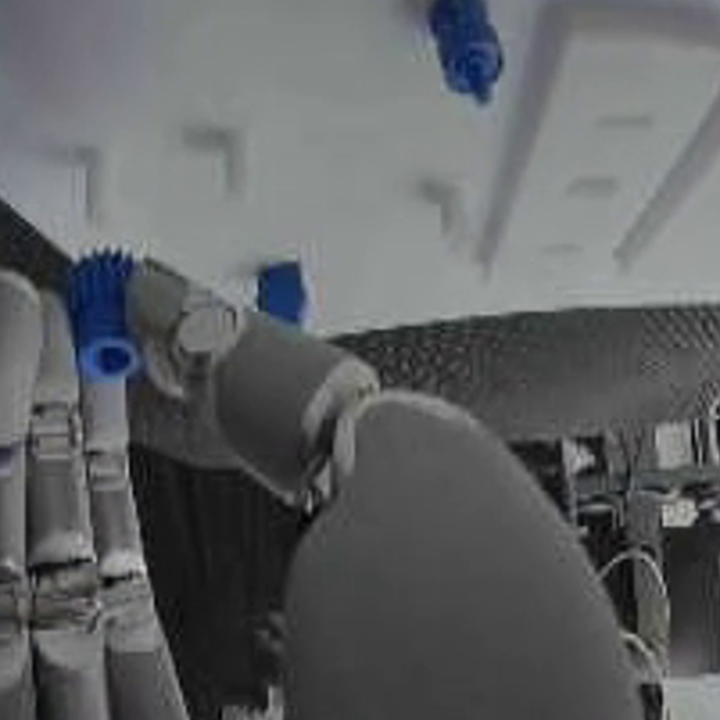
Prompt: Tell me how far into the scene pixel 453,356 sits, measured from the camera. Reply in plain English.
Response: 13.0 inches, roughly.

Prompt: For this image, is the camera closer to pixel 363,8 or not, when compared with pixel 252,145?
Response: Yes

Prompt: depth check: pixel 284,274 vs the blue peg at 471,37, which is farther
Reply in plain English.
Response: Pixel 284,274, I'd say.

Prompt: Compute the depth of pixel 102,145 in camera coordinates. Reply in plain English.
Response: Depth: 4.7 inches.

Prompt: What's the camera depth reading for pixel 274,137? Reply in plain English.
Response: Maybe 5.4 inches.

